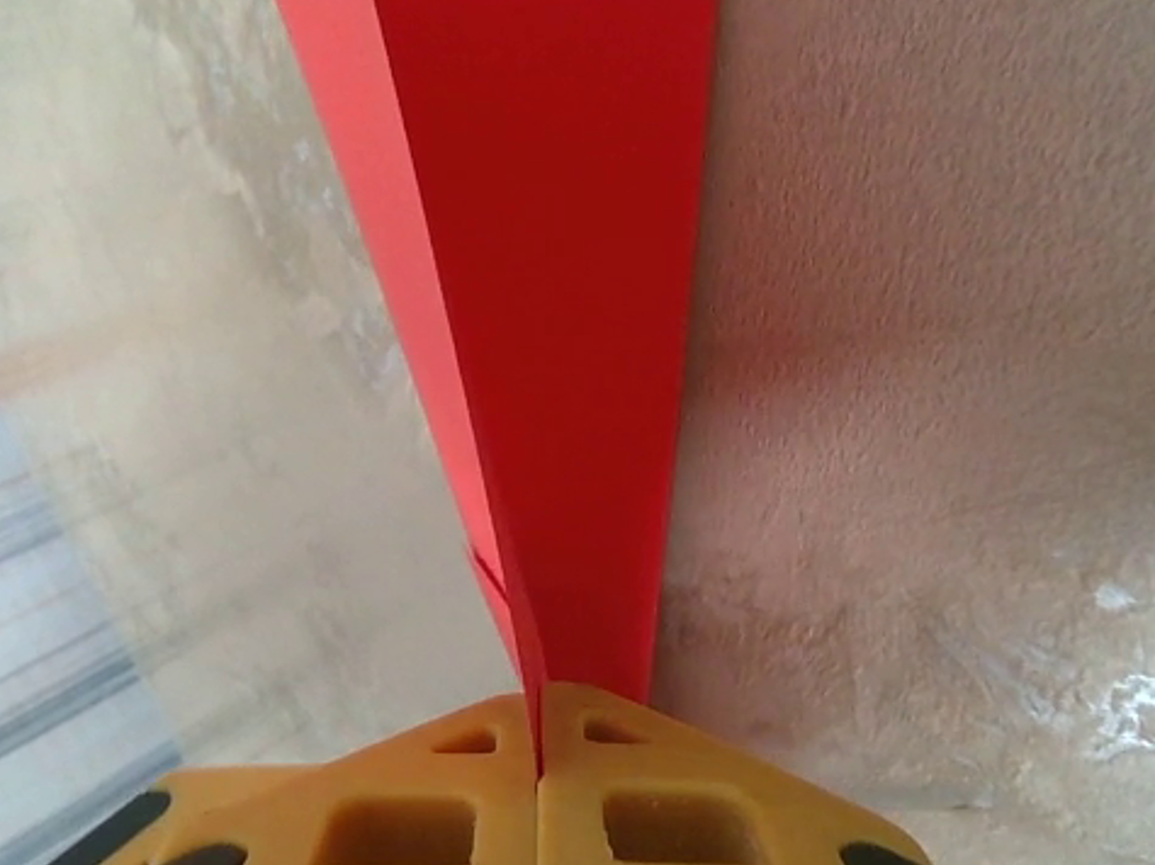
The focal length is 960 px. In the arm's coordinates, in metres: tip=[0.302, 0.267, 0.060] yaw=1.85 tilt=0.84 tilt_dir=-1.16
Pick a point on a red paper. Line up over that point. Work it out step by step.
Red paper: pixel (499, 10)
Where the gripper would land: (828, 522)
Offset right in the picture ≈ -0.045 m
Offset up in the picture ≈ 0.058 m
Picture right, in the arm's axes = (cos(yaw), sin(yaw)) = (cos(1.85), sin(1.85)) = (-0.276, 0.961)
Picture up, in the arm's axes = (-sin(yaw), cos(yaw)) = (-0.961, -0.276)
Move = offset right * picture right + offset up * picture up = -0.045 * (-0.276, 0.961) + 0.058 * (-0.961, -0.276) = (-0.043, -0.059) m
New position = tip + move = (0.302, 0.267) + (-0.043, -0.059) = (0.259, 0.208) m
Length of the move = sqrt((-0.043)^2 + (-0.059)^2) = 0.073 m
Already lined up (within 0.02 m)? 0.073 >= 0.02, so no
